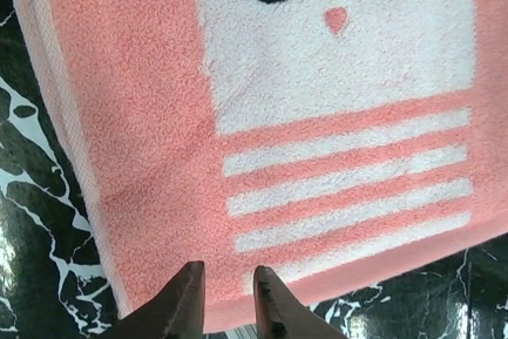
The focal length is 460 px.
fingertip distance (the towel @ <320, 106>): 8.9 centimetres.
